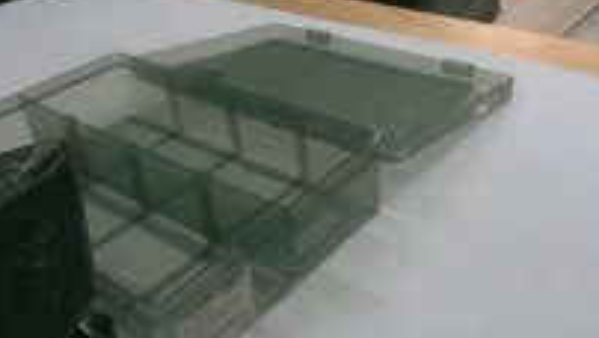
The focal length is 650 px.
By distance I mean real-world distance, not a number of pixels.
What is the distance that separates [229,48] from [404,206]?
0.705 ft

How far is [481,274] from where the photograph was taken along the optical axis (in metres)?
0.26

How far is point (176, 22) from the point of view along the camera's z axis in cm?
56.9

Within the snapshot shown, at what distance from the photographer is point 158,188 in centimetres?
30.6

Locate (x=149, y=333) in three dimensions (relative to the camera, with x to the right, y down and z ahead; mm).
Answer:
(-50, 55, 222)

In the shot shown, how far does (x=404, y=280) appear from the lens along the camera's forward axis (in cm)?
26.5

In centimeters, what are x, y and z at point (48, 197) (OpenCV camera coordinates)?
(-2.9, 0.3, 7.7)

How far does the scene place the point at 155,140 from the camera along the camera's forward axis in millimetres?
388

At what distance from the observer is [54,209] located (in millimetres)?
78

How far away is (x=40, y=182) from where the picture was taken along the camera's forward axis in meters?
0.07

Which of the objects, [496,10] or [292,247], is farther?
[496,10]

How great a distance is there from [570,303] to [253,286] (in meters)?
0.12

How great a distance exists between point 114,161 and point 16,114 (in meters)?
0.08

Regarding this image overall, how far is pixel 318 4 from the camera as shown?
62.8 centimetres

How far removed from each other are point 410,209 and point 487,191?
4.1 cm

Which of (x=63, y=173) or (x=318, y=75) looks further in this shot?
(x=318, y=75)

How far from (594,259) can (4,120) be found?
30.2 centimetres

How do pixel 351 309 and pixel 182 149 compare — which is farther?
pixel 182 149

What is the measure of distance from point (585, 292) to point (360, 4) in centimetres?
43.3

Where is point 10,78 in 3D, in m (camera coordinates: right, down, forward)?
(-0.210, -0.066, 0.494)

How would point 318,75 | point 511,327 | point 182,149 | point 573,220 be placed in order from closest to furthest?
point 511,327 < point 573,220 < point 182,149 < point 318,75

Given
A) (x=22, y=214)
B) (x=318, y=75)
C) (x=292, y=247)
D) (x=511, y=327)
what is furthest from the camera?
(x=318, y=75)

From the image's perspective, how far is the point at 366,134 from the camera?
296 mm
